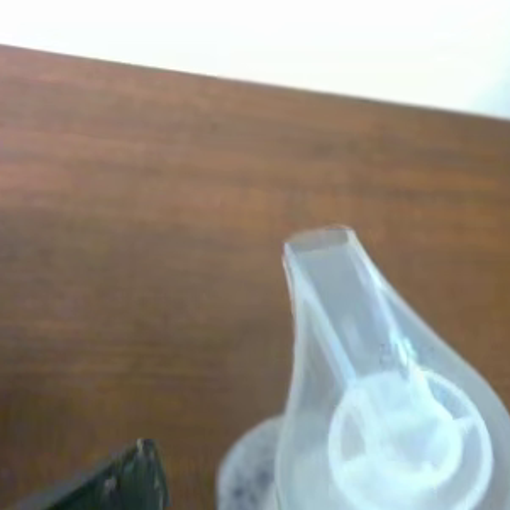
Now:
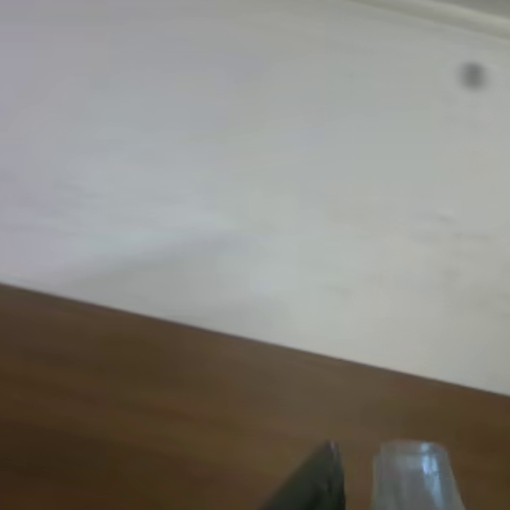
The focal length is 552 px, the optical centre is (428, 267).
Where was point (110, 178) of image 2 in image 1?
out of view
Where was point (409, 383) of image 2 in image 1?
[212, 88]
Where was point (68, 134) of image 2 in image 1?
out of view
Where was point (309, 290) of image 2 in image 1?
out of view
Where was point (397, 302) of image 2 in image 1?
out of view
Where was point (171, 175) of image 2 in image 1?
out of view
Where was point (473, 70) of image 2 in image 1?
out of view
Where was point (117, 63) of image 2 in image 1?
out of view
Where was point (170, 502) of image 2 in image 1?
out of view
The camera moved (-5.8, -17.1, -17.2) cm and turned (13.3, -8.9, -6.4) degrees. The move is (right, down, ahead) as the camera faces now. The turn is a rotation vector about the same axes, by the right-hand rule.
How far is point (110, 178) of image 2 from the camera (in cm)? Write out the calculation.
Same point in image 1: out of view, so can't triangulate
Depth by eye ~ 49.4 cm
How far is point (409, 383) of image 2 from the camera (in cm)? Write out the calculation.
Same point in image 1: (212, 88)
Lens distortion: small
Corrected for the turn = (212, 88) rotated by (-13.3, 8.9, 6.4) degrees = (326, 210)
Disparity in y = 210 - 383 = -173 px
Pixels from centre = 210 - 267 = -57 px
Depth = (focal length * move down - pixels from centre * move ahead) / disparity = (552 * (-17.1) - (-57) * (-17.2)) / (-173) = (-9439.2 - 980.4) / (-173) = -10419.6 / (-173) = 60.2 cm
